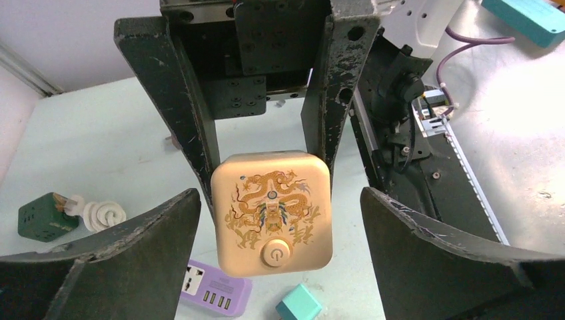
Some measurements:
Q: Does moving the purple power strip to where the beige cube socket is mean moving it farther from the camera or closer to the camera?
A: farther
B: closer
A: B
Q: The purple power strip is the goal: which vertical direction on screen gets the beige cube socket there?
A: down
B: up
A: A
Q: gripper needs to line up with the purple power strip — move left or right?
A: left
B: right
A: A
